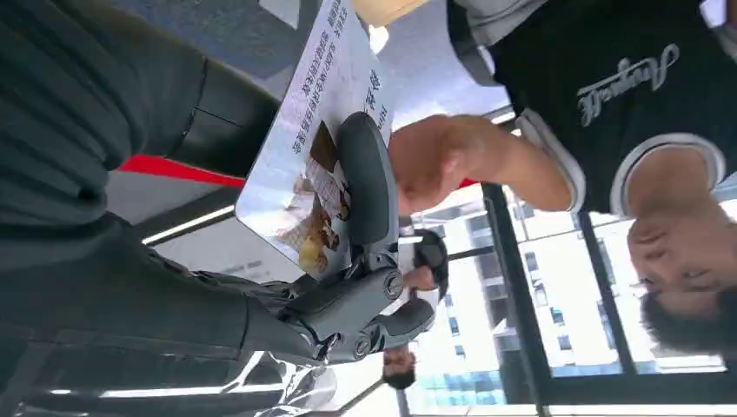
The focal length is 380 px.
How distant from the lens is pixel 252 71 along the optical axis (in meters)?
1.820

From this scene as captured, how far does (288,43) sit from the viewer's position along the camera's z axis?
169.0cm
